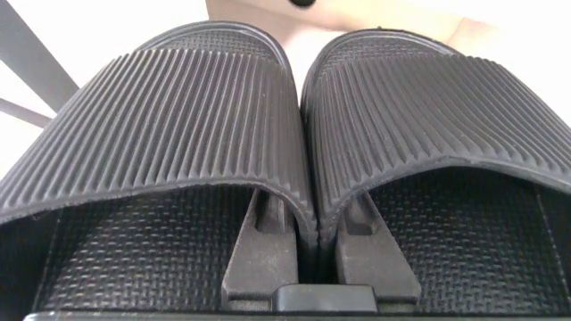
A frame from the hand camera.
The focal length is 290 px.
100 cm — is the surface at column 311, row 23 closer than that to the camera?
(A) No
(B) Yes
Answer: (B)
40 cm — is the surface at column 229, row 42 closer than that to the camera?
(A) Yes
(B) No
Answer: (A)
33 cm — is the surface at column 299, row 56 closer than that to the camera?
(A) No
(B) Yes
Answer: (A)
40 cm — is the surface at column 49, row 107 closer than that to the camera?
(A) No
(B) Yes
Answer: (A)
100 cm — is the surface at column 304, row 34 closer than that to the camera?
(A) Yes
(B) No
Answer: (A)
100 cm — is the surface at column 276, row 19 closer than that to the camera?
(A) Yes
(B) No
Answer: (A)
